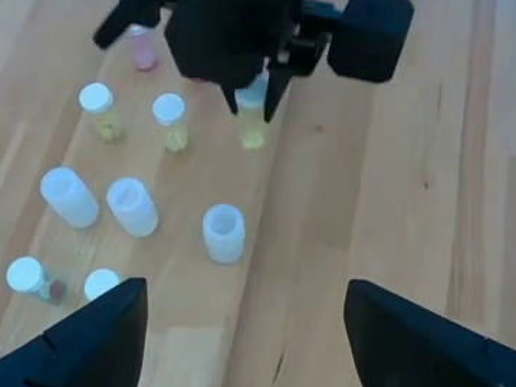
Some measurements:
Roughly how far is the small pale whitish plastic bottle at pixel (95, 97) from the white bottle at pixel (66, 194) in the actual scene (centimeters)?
Best guess: 9.1cm.
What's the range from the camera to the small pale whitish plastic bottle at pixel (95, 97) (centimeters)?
It's about 39.7cm away.
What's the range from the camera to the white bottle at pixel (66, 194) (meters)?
Around 0.371m.
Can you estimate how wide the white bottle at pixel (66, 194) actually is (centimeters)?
About 3.3cm.
